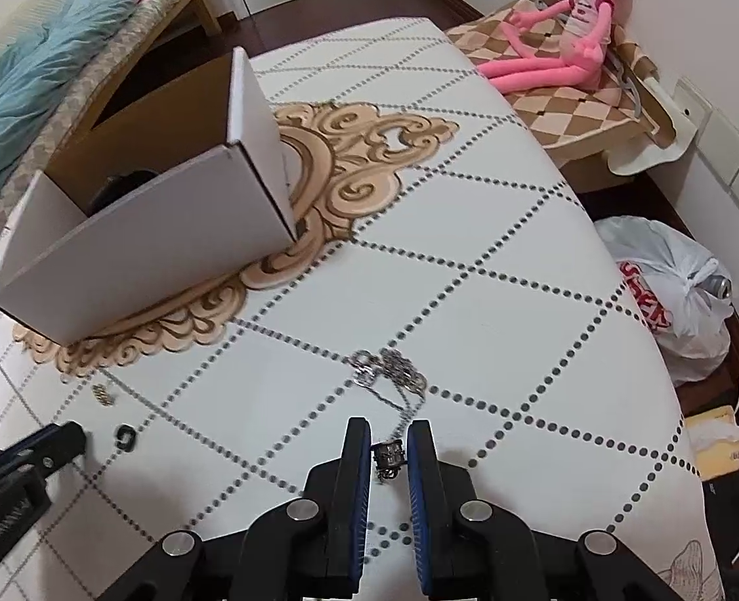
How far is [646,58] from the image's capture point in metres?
0.475

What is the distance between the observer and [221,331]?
0.624ft

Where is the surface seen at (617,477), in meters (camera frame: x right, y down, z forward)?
(0.091, 0.064, 0.118)

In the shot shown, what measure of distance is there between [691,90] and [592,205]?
292 millimetres

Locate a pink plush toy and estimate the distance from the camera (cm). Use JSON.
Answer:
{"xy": [571, 22], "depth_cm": 52.0}

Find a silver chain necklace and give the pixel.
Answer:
(393, 371)

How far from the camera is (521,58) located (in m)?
0.601

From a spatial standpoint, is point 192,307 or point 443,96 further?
point 443,96

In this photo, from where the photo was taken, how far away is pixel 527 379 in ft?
0.478

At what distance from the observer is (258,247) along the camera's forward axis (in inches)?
7.81

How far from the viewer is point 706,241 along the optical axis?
498 mm

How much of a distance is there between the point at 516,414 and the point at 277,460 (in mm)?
96

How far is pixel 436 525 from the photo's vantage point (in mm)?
70

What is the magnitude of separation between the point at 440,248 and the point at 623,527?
0.143 meters

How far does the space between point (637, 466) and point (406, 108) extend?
24.3 centimetres

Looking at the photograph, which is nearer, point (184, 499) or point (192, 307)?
point (184, 499)

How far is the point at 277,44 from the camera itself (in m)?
1.449

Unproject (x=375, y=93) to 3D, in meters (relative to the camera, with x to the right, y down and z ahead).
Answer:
(0.003, -0.150, 0.267)

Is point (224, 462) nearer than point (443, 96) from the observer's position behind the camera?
Yes
